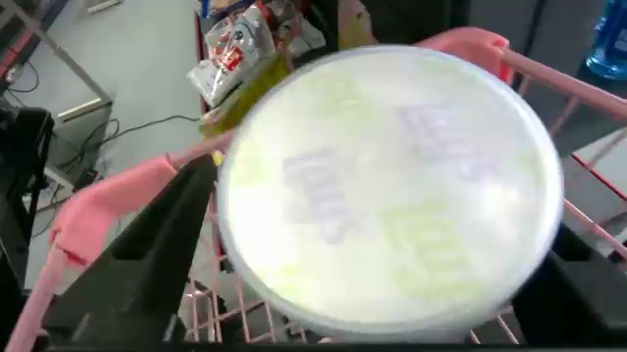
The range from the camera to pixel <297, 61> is 65 cm.
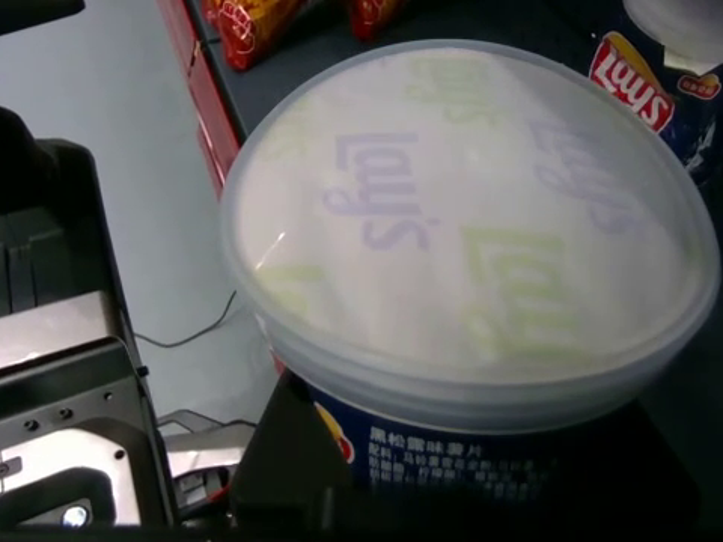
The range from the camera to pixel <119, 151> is 153 cm.
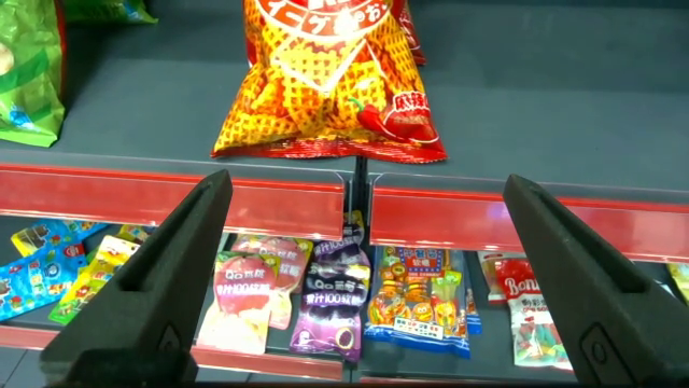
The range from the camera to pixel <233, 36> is 35 cm.
